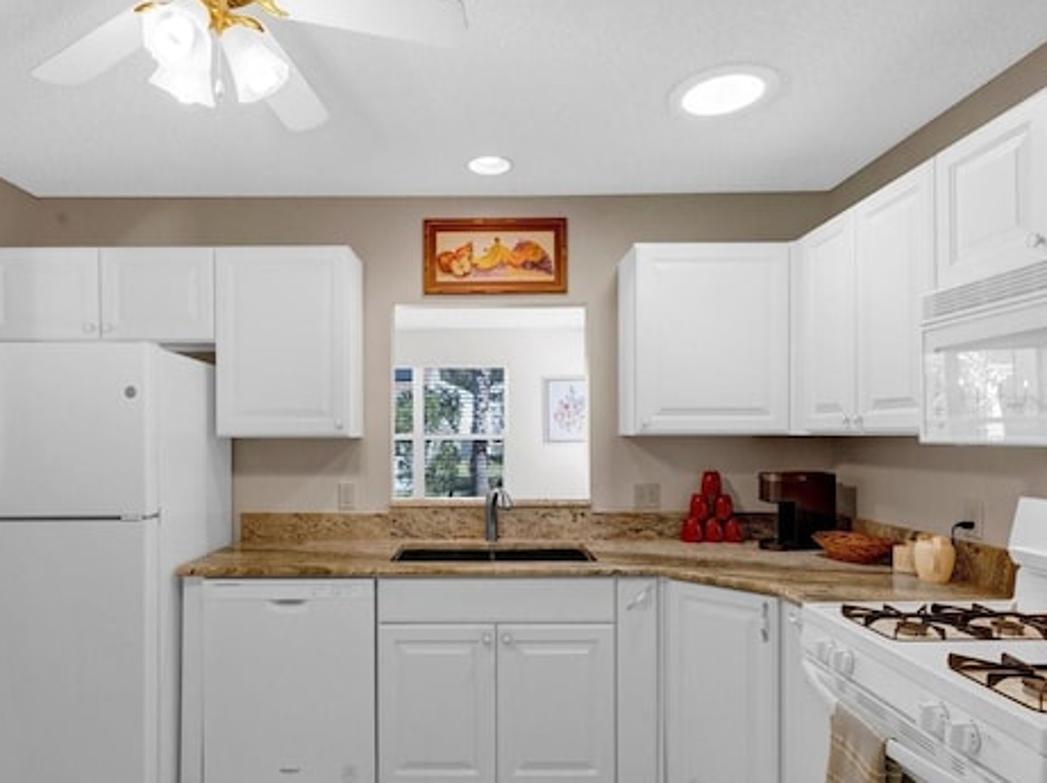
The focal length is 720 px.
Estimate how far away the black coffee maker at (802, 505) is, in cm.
272.7
